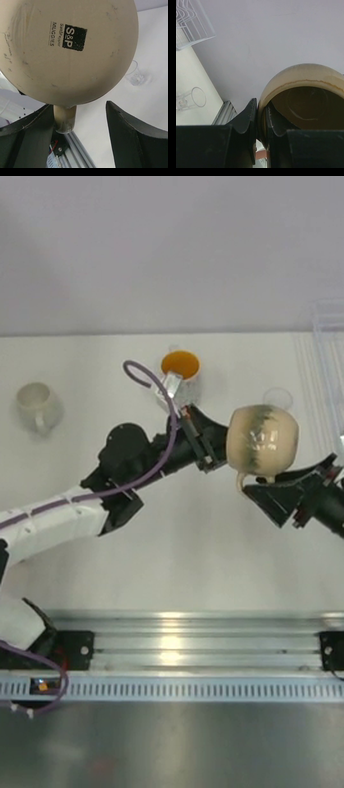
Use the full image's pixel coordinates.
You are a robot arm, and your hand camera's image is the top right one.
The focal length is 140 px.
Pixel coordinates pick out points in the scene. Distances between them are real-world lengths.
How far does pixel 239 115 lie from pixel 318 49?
0.635m

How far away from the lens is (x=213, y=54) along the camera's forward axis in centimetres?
65.8

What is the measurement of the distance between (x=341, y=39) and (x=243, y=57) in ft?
1.501

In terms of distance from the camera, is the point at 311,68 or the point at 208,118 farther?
the point at 208,118

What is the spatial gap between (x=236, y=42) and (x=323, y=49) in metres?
0.404

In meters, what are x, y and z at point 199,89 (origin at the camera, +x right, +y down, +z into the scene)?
(-0.191, 0.018, 0.430)

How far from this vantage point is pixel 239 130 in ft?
0.217

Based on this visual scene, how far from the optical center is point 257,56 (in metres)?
0.657

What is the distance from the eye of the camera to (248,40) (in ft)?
2.062

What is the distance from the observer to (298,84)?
101 mm

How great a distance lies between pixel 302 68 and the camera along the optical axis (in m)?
0.114

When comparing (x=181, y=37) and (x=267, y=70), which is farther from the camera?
(x=267, y=70)

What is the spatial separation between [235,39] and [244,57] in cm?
9.1

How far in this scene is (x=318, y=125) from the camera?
157 millimetres

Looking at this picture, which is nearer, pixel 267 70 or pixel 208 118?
pixel 208 118

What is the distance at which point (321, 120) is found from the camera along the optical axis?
0.515 ft

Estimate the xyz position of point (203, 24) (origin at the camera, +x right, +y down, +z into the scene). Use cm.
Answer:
(-24.5, -25.8, 58.3)
